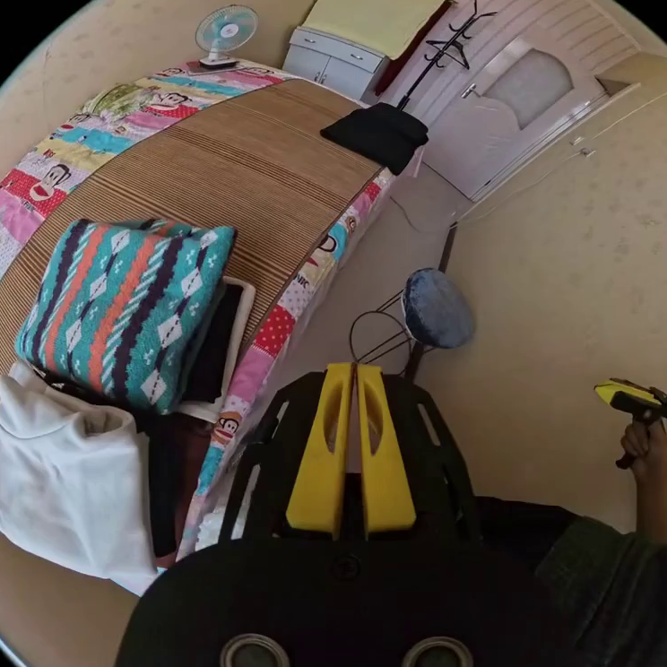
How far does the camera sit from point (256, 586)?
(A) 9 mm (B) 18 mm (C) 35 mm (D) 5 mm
C
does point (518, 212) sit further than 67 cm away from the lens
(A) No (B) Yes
B
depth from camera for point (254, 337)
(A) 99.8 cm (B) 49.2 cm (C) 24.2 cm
B
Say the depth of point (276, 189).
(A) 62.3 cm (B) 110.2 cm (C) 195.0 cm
A
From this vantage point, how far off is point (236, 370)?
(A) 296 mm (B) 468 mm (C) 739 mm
B
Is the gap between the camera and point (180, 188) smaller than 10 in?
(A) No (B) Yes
A
